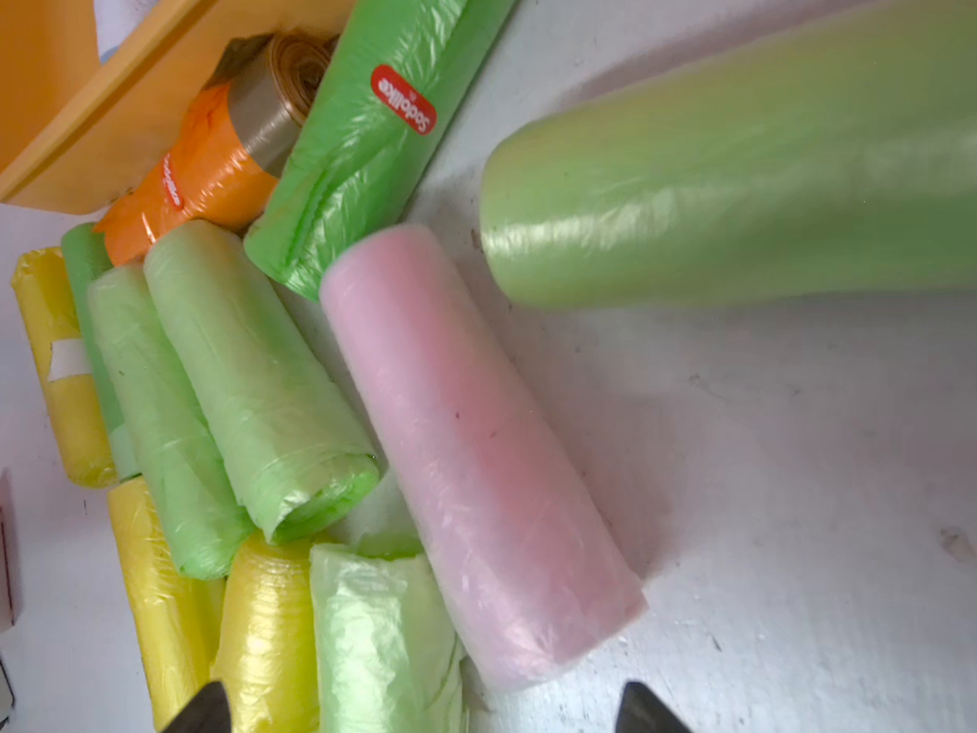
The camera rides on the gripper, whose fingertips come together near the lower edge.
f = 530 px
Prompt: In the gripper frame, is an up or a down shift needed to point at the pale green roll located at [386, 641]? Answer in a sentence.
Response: It's down.

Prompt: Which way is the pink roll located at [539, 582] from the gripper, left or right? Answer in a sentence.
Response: That's right.

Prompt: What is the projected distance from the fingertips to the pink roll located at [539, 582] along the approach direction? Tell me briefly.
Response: About 4 cm.

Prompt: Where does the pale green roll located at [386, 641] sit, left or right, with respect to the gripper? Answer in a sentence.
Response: I'd say left.

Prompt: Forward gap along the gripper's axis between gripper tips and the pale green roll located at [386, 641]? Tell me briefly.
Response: About 6 cm, forward only.

